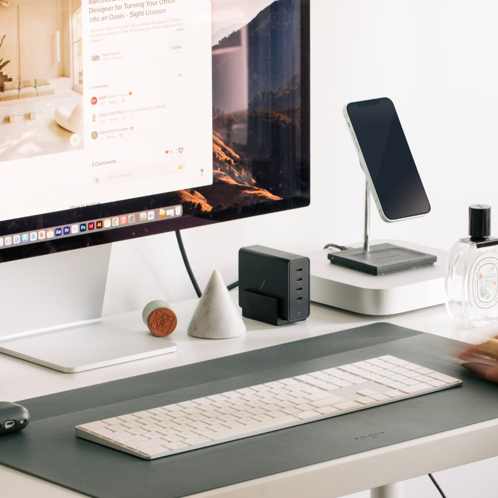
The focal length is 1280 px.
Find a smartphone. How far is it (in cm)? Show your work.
Pixel: (386, 160)
Edges: (363, 101), (409, 217)
Size in the image = sqrt((409 - 363)^2 + (217 - 101)^2) = 125 px
Real size ≈ 15.0 cm
Depth = focal length * real size / size in the image = 1280 * 15.0 / 125 = 153.6 cm
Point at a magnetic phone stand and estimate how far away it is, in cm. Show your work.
Pixel: (379, 253)
Edges: (329, 252), (434, 262)
Size in the image = sqrt((434 - 329)^2 + (262 - 252)^2) = 105 px
Real size ≈ 12.5 cm
Depth = focal length * real size / size in the image = 1280 * 12.5 / 105 = 152.4 cm
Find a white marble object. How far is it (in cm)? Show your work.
Pixel: (216, 312)
Edges: (216, 270), (216, 338)
Size in the image = 338 - 270 = 68 px
Real size ≈ 7.5 cm
Depth = focal length * real size / size in the image = 1280 * 7.5 / 68 = 141.2 cm
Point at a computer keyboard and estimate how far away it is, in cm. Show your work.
Pixel: (264, 406)
Edges: (78, 435), (461, 382)
Size in the image = sqrt((461 - 78)^2 + (435 - 382)^2) = 387 px
Real size ≈ 35.1 cm
Depth = focal length * real size / size in the image = 1280 * 35.1 / 387 = 116.1 cm
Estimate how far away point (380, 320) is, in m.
1.433
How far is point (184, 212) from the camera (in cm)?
138.5
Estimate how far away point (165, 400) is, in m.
1.199
